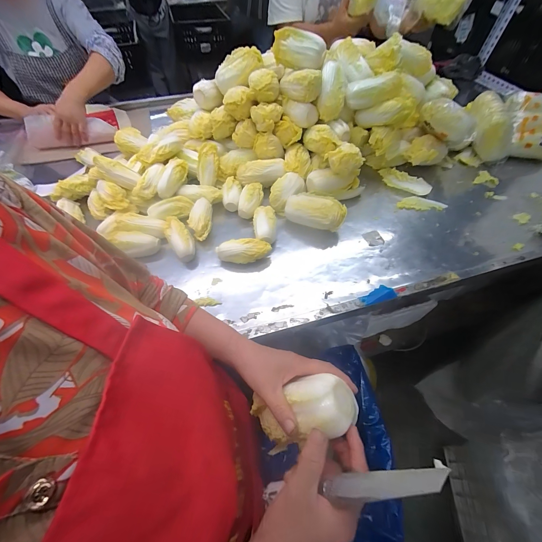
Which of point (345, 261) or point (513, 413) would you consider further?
point (513, 413)

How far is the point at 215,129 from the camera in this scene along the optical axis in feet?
2.359

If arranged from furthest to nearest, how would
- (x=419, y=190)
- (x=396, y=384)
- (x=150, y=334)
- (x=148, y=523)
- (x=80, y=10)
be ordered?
(x=396, y=384) > (x=80, y=10) > (x=419, y=190) > (x=150, y=334) > (x=148, y=523)

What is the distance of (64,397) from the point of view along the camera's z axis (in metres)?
0.156

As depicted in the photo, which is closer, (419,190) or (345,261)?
(345,261)

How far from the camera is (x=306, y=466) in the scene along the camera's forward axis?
0.240 m

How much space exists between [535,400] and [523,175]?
681 millimetres

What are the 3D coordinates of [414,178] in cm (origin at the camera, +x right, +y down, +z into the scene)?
(40.1, -25.8, 72.0)

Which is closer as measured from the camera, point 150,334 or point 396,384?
point 150,334

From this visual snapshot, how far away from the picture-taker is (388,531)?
1.513ft

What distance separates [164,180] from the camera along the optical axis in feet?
2.135

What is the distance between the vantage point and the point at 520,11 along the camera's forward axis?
102.2 cm

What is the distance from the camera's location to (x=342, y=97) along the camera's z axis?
0.652m

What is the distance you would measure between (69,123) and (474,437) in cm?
163.4

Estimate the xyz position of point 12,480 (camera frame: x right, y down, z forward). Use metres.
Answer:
(-0.125, 0.101, 0.124)

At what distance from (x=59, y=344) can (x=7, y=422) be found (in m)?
0.043

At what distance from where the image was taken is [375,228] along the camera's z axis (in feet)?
2.120

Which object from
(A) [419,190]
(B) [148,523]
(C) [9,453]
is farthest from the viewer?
(A) [419,190]

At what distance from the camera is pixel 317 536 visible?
21.9 centimetres

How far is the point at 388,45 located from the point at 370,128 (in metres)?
0.181

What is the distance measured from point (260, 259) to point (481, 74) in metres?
1.288

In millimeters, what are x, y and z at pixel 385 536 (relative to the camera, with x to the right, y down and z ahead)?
(205, 478, 462)

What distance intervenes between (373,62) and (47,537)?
95.0 centimetres
